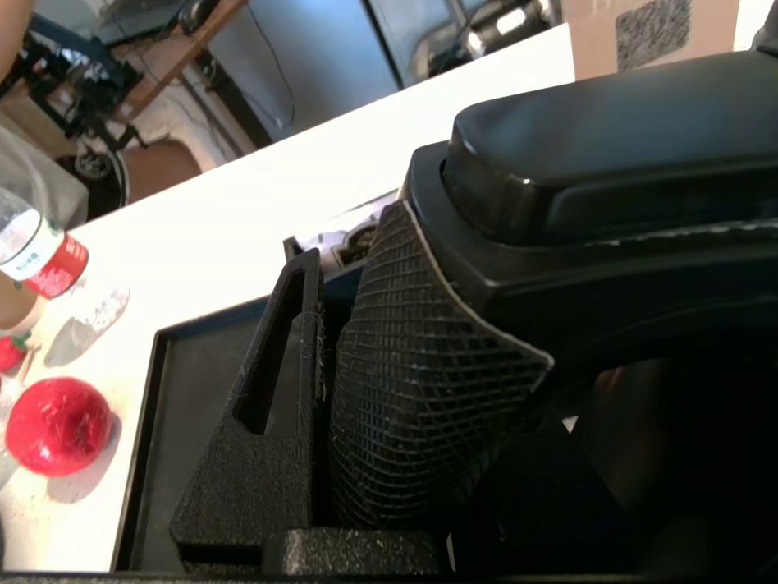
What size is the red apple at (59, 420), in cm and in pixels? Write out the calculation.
Real size: about 7.6 cm
Edges: (46, 475), (70, 378)
Apparent size = sqrt((70 - 46)^2 + (475 - 378)^2) = 100 px
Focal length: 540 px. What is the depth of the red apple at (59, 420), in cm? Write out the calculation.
Distance = focal length * real size / apparent size = 540 * 7.6 / 100 = 41.0 cm
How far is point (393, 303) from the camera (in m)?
0.063
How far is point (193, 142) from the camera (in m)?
1.414
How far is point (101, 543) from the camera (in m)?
0.409
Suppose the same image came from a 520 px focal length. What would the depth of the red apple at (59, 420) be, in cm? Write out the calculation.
Distance = focal length * real size / apparent size = 520 * 7.6 / 100 = 39.5 cm
